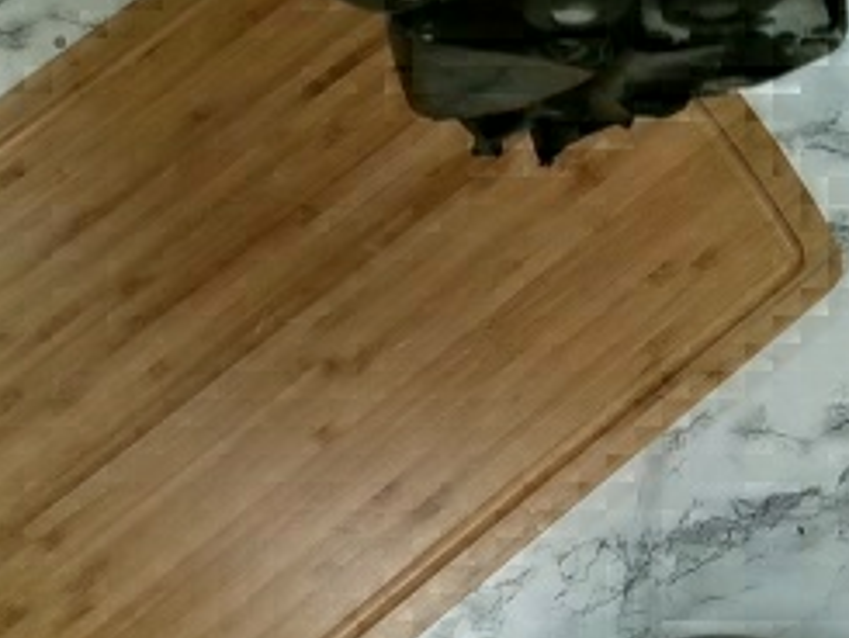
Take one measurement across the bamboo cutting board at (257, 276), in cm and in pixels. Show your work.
True size ≈ 29.6 cm
Opposite edges: (83, 39), (481, 581)
Apparent size = √((481 - 83)² + (581 - 39)²) = 672 px
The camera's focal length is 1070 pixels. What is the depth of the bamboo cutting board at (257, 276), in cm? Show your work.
Depth = focal length × true size / apparent size = 1070 × 29.6 / 672 = 47.1 cm
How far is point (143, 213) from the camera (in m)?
0.468
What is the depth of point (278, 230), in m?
0.466
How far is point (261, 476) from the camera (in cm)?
44.7
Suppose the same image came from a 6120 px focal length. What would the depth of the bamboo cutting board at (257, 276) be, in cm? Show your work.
Depth = focal length × true size / apparent size = 6120 × 29.6 / 672 = 269.6 cm
